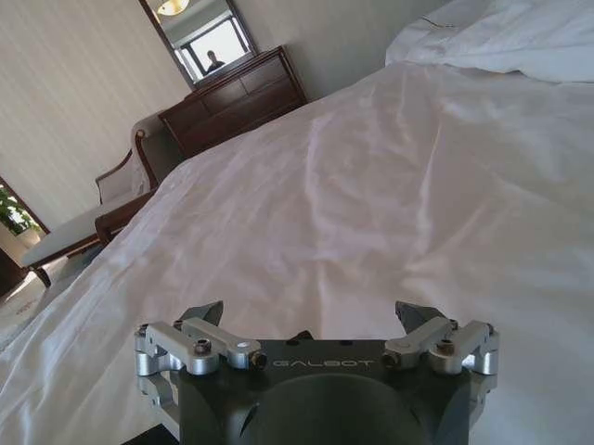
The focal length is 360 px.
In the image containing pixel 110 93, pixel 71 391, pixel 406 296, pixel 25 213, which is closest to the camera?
pixel 406 296

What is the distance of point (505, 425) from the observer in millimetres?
202

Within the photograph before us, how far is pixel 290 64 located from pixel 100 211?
2171 mm

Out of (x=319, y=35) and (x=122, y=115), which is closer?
(x=319, y=35)

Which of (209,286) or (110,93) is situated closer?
(209,286)

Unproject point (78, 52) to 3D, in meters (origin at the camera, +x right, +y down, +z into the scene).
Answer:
(-1.909, -1.543, 3.201)

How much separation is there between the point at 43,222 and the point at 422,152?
14.942 ft

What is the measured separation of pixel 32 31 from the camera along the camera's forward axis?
123.77 inches

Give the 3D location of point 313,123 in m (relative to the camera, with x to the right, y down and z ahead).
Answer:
(0.058, -0.293, 1.047)

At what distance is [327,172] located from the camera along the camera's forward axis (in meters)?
0.662

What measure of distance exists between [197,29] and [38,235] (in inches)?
136.41

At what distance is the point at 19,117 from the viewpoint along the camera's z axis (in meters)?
3.487

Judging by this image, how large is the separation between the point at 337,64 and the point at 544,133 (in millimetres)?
2998

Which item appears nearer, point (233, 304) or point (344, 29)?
point (233, 304)

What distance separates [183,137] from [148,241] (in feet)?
7.974

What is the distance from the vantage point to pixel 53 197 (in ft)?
12.686

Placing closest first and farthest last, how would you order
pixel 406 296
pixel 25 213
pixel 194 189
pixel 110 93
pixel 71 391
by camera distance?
pixel 406 296
pixel 71 391
pixel 194 189
pixel 110 93
pixel 25 213

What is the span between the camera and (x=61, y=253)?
132.12 inches

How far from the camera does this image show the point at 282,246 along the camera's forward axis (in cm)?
52.5

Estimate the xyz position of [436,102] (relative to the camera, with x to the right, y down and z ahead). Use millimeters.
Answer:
(283, -243, 712)

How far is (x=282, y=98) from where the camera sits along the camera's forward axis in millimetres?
2880

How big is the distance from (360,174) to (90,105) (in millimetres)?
3629

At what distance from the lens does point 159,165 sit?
3.037 meters
